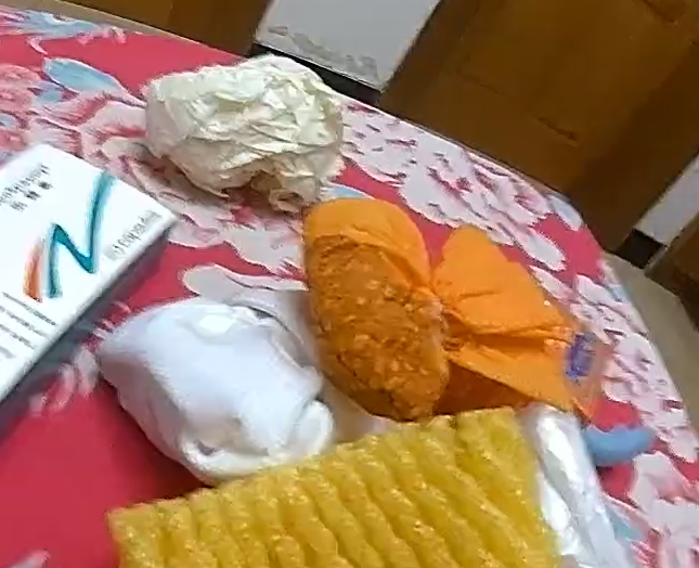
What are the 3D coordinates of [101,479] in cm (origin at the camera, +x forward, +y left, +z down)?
(13.4, 5.4, 4.2)

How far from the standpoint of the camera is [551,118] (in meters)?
2.095

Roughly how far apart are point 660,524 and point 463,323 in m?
0.151

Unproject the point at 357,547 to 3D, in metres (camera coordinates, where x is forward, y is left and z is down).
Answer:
(0.108, -0.002, 0.045)

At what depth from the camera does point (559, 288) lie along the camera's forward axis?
32.6 centimetres

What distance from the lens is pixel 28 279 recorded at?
0.141m

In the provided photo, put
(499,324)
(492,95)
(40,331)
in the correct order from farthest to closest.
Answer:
(492,95)
(499,324)
(40,331)

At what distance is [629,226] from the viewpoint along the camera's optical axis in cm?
209.3

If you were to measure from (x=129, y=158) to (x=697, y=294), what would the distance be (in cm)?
250.6

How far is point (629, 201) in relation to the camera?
2067mm

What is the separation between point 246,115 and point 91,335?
9.0 cm

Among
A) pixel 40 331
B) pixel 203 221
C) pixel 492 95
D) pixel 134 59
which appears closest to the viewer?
pixel 40 331

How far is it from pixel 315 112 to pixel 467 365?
0.383 ft

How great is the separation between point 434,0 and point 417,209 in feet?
4.786

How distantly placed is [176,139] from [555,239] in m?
0.238

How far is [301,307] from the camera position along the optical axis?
0.151 m

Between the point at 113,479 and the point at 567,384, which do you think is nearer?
the point at 113,479

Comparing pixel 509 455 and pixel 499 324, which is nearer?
pixel 509 455

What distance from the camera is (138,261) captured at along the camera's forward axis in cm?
16.8

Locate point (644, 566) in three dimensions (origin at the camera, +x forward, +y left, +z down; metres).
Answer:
(0.207, -0.109, 0.093)

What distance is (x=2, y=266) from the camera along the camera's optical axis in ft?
0.458

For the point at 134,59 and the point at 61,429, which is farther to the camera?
the point at 134,59

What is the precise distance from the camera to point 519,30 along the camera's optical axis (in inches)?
73.43
